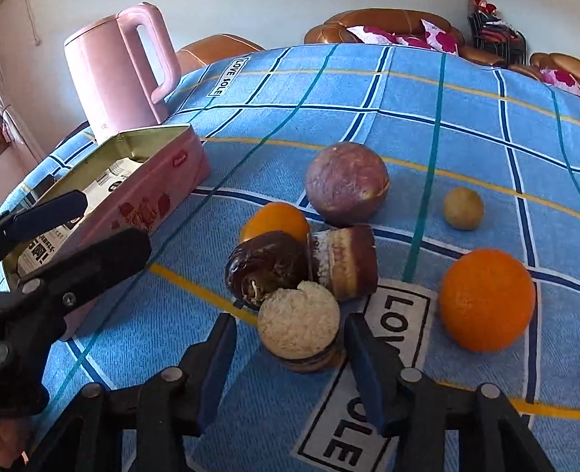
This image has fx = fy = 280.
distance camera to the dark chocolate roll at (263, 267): 11 centimeters
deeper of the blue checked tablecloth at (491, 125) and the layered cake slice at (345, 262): the blue checked tablecloth
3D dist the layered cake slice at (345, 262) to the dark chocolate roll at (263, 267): 3 centimeters
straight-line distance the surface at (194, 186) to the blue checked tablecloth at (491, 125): 30 centimeters
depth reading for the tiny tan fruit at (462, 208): 14 centimeters
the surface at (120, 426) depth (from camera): 6 centimeters
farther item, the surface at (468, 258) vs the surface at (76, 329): the surface at (76, 329)
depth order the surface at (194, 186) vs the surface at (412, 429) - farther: the surface at (194, 186)
